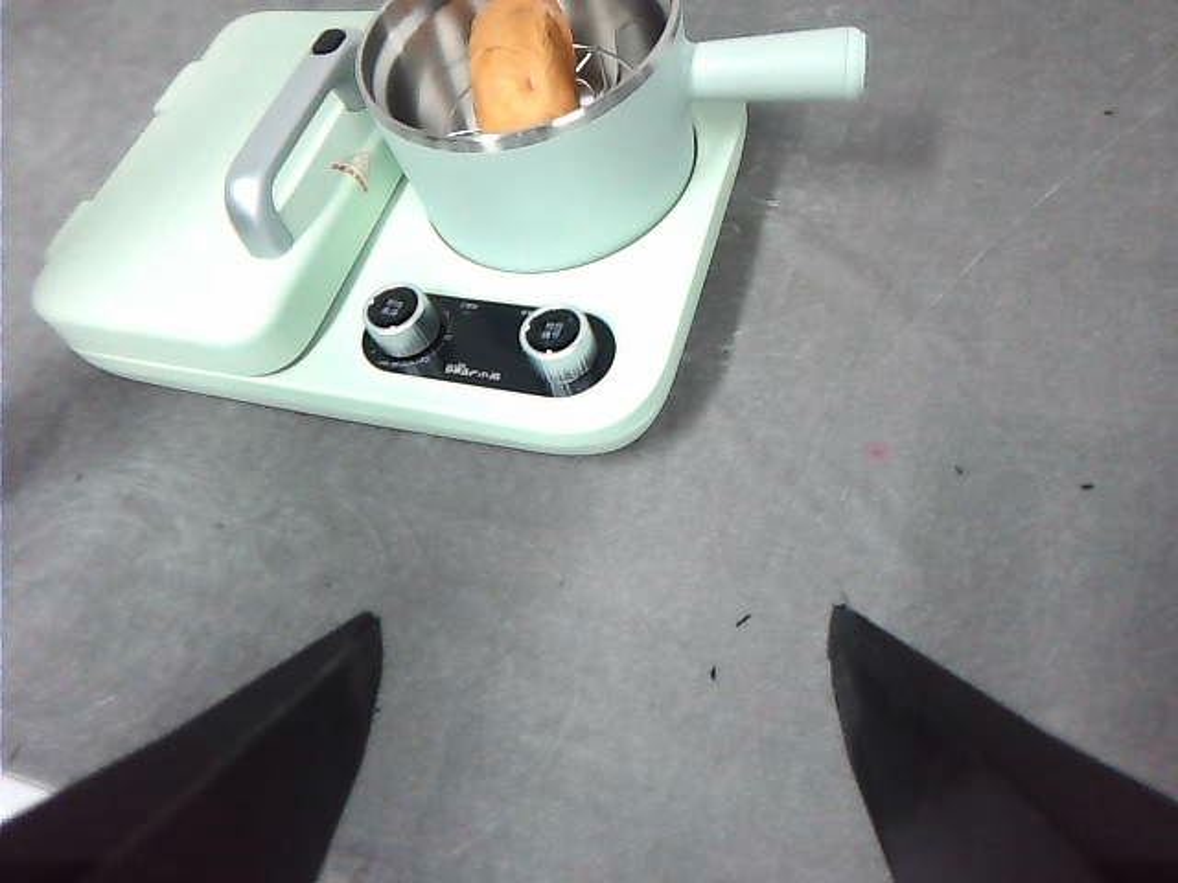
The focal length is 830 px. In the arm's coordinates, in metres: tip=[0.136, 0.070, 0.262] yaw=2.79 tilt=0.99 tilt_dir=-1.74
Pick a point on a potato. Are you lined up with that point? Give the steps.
Potato: pixel (519, 61)
Going straight down, the gripper lands at: (774, 863)
Offset right in the image ≈ -0.067 m
Offset up in the image ≈ 0.315 m
Image right, in the arm's axes = (cos(yaw), sin(yaw)) = (cos(2.79), sin(2.79)) = (-0.939, 0.344)
Image up, in the arm's axes = (-sin(yaw), cos(yaw)) = (-0.344, -0.939)
Move = offset right * image right + offset up * image up = -0.067 * (-0.939, 0.344) + 0.315 * (-0.344, -0.939) = (-0.045, -0.319) m
New position = tip + move = (0.136, 0.070) + (-0.045, -0.319) = (0.091, -0.249) m
Length of the move = sqrt((-0.045)^2 + (-0.319)^2) = 0.322 m
Lined up (within 0.02 m)? 0.322 >= 0.02, so no
